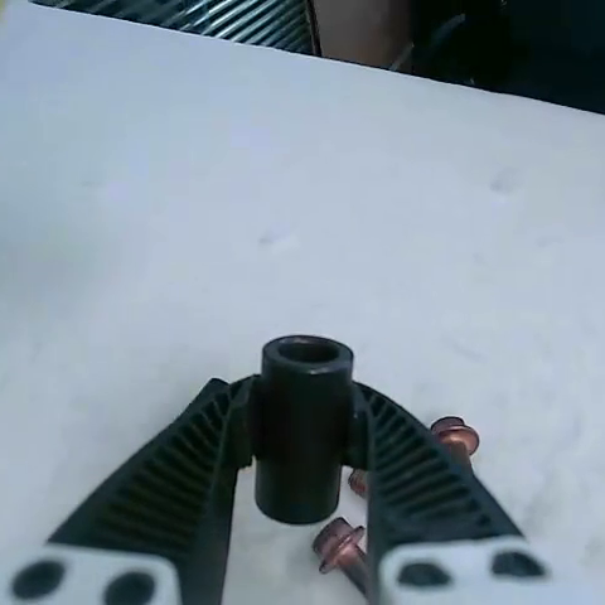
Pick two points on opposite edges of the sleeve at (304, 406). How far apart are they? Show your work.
Real size ≈ 4.1 cm
Opposite edges: (281, 521), (319, 337)
Size in pixels = sqrt((319 - 281)^2 + (521 - 337)^2) = 188 px
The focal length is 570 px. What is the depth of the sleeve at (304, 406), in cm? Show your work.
Distance from the camera = focal length * real size / size in pixels = 570 * 4.1 / 188 = 12.4 cm
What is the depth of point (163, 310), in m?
0.286
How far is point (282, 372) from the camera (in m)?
0.115
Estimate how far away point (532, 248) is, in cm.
31.1
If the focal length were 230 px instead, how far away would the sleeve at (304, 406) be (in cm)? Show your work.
Distance from the camera = focal length * real size / size in pixels = 230 * 4.1 / 188 = 5.0 cm
